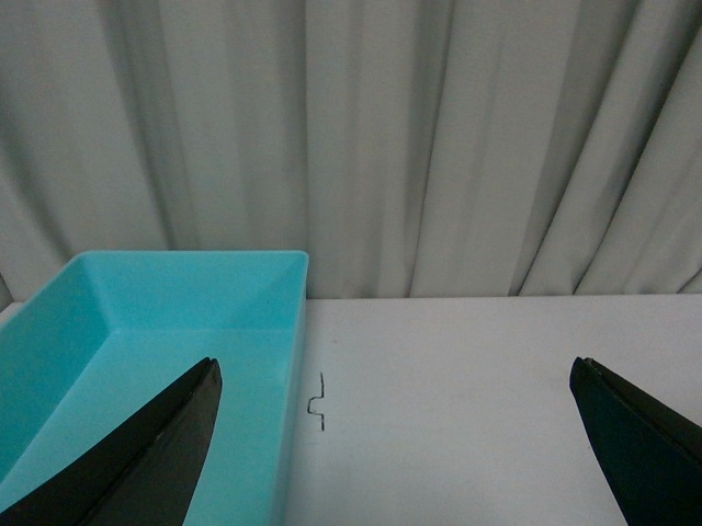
> Estimate how far from the lens the squiggle at 321,381 is.
Estimated at 436 millimeters.
> Tell me if pixel 328,83 is nearer to the camera than 200 millimeters. Return a boolean.
false
> Looking at this photo, what's the depth of pixel 52,70?
About 393 millimeters from the camera.
> Check whether pixel 335,204 lies at a greater depth than pixel 185,66. Return a boolean.
true
> What distance separates pixel 620,504 from the camera?
86 millimeters from the camera.
